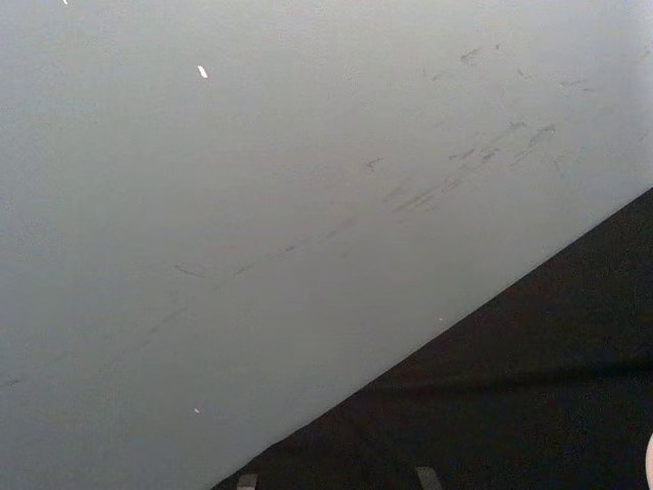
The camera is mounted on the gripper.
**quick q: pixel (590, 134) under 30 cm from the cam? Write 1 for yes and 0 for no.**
0

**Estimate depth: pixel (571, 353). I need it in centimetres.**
Roughly 37.4 cm.

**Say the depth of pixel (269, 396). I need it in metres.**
Roughly 0.445 m.

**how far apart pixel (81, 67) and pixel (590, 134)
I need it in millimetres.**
Roughly 571 mm.

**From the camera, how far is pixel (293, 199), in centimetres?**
Roughly 40.4 cm.

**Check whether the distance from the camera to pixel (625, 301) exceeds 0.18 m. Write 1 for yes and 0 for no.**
1

